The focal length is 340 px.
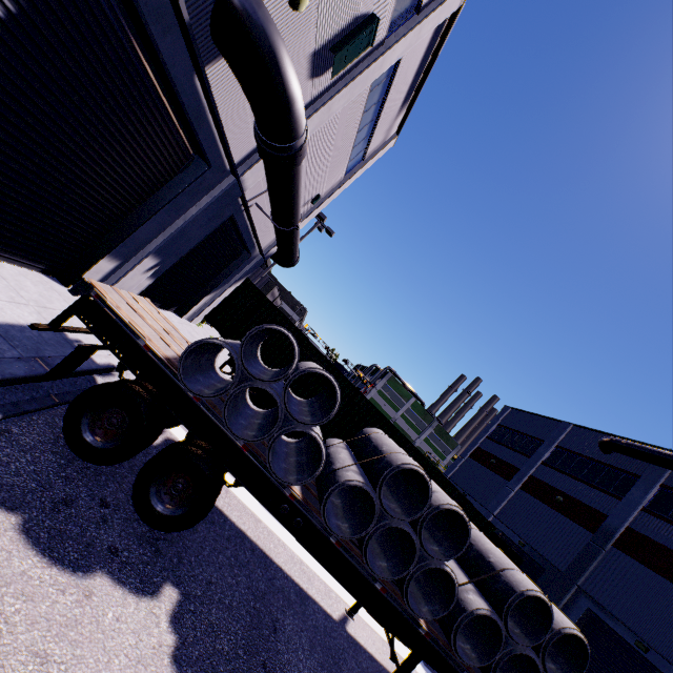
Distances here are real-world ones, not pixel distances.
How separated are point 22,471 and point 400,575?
4.99m

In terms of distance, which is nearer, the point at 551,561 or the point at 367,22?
the point at 367,22

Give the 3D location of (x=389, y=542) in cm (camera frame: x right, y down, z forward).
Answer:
(91, 352, 576)

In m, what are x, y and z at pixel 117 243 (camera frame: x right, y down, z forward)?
(-5.15, -2.18, 7.90)

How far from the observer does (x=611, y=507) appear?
20.8m

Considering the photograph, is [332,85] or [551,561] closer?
[332,85]

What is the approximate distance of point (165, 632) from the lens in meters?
3.54

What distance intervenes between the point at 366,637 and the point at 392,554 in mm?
2994

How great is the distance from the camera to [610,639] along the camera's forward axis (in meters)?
16.5

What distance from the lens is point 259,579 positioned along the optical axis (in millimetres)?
5520

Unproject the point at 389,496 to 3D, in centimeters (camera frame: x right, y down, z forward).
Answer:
(90, 273, 573)

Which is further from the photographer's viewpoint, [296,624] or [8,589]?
[296,624]

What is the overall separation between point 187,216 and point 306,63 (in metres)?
4.76

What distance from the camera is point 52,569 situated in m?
3.14

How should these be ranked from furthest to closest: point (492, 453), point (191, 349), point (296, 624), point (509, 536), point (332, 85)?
point (492, 453)
point (509, 536)
point (332, 85)
point (296, 624)
point (191, 349)

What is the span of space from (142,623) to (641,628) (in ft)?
75.7

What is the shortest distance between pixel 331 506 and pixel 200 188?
26.7 ft

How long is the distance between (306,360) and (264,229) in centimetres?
667

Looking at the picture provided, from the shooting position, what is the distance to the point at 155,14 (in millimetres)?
4664

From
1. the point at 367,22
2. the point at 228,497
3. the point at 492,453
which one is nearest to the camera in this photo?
the point at 228,497

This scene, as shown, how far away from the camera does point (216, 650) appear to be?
3859 mm

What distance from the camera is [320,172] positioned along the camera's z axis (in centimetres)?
1453

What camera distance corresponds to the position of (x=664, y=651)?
14695mm
